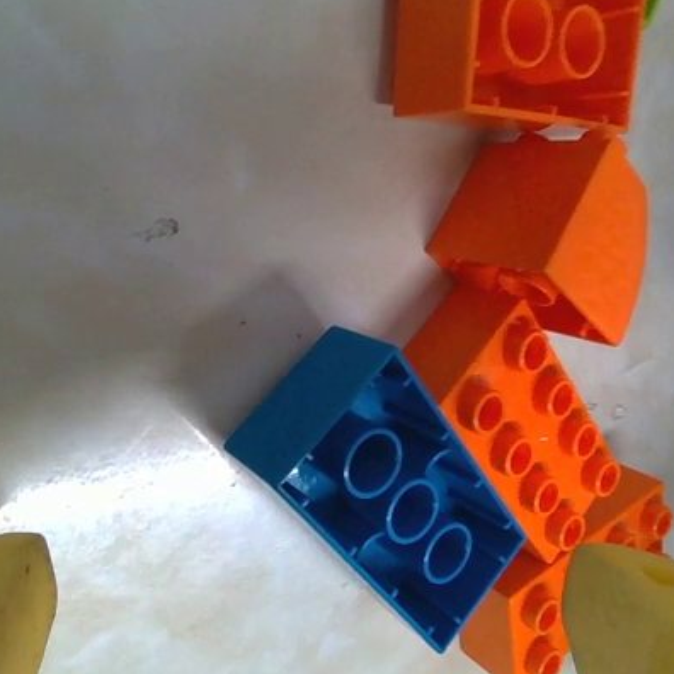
If the orange lego seen at (518, 28) stays put, which way does the blue lego seen at (348, 439) go to reach it, right or left?
Answer:
Right.
In the frame, is the blue lego seen at (348, 439) to the right or to the left of the orange brick seen at (480, 354)?
Answer:
Left.
Is the blue lego seen at (348, 439) too wide for gripper fingers that max out at 7 cm?
Answer:
No.
